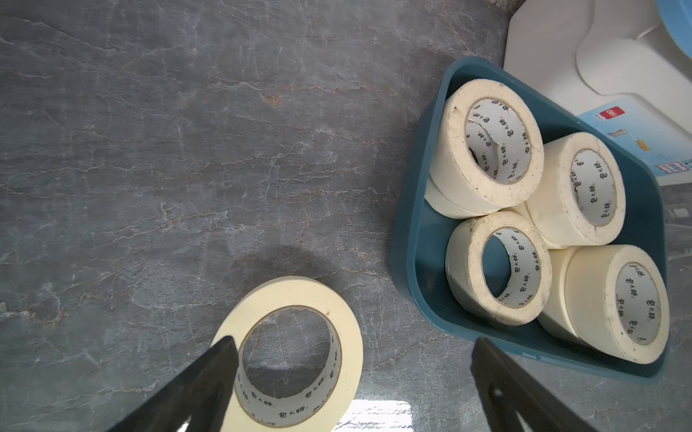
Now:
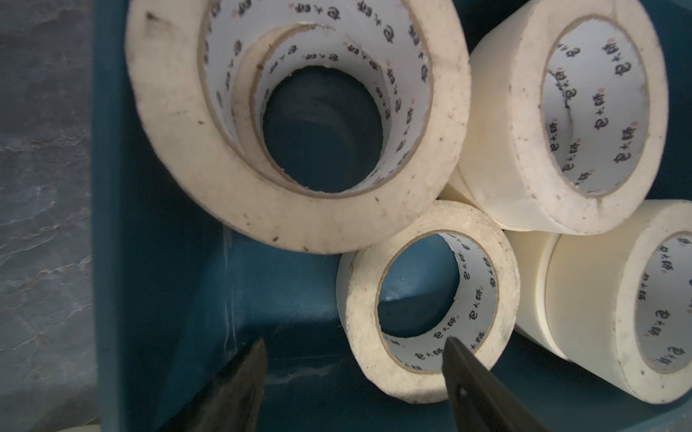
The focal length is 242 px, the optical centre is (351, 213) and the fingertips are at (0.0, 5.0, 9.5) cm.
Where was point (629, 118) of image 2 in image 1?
[607, 198]
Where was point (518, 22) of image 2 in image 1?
[560, 142]
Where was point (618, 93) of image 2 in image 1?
[601, 186]
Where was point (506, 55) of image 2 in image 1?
[556, 153]
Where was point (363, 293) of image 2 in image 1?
[477, 245]
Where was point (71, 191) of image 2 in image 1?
[342, 158]
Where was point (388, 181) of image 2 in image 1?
[513, 183]
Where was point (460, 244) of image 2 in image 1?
[517, 246]
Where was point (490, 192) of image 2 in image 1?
[542, 211]
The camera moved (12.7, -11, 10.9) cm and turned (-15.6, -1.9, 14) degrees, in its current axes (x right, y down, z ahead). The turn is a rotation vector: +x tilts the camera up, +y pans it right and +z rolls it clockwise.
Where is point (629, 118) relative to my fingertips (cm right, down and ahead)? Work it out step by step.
Match in image 1: (607, 198)
Lens distortion: small
With the camera's turn undone = (607, 198) rotated by (15.6, 1.9, -14) degrees = (630, 54)
Disparity in y = 54 - 118 = -64 px
Pixels from centre = 54 - 213 = -159 px
Depth = (focal length × move down - pixels from centre × move ahead) / disparity = (242 × (-11) - (-159) × 10.9) / (-64) = (-2662 - (-1733.1)) / (-64) = -928.9 / (-64) = 14.5 cm
Right of the camera ≈ 16.8 cm
Down from the camera ≈ -5.4 cm
Offset = (right, down, depth) - fingertips = (16.8, -5.4, 14.5) - (0.0, 5.0, 9.5) = (16.8, -10.4, 5.0) cm
Is that point where the fingertips would close? no
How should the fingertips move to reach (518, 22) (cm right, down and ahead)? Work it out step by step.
Match in image 1: (560, 142)
Lens distortion: small
With the camera's turn undone = (560, 142) rotated by (15.6, 1.9, -14) degrees = (574, -5)
Disparity in x = 574 - 518 = 56 px
Pixels from centre = 574 - 351 = 223 px
Depth = (focal length × move right - pixels from centre × move ahead) / disparity = (242 × 12.7 - 223 × 10.9) / 56 = (3073.4 - 2430.7) / 56 = 642.7 / 56 = 11.5 cm
Right of the camera ≈ 8.0 cm
Down from the camera ≈ -8.6 cm
Offset = (right, down, depth) - fingertips = (8.0, -8.6, 11.5) - (0.0, 5.0, 9.5) = (8.0, -13.6, 2.0) cm
Is that point where the fingertips would close? no
